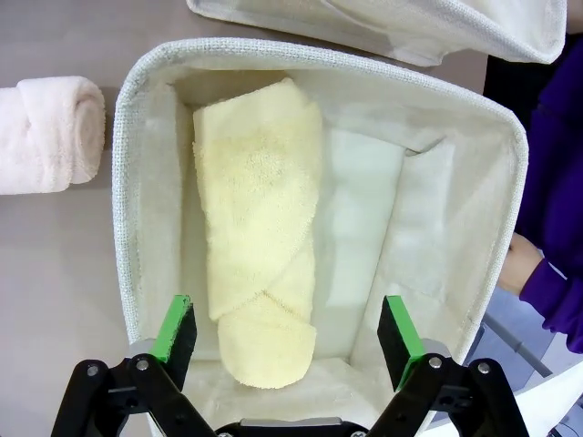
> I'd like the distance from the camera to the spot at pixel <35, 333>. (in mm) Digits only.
242
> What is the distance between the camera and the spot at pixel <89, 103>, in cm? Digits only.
16.4
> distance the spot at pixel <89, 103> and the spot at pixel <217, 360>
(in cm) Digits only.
24.6
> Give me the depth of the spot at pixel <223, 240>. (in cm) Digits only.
19.3
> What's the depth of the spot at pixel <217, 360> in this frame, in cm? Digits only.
29.2
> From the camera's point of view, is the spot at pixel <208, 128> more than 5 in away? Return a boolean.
true
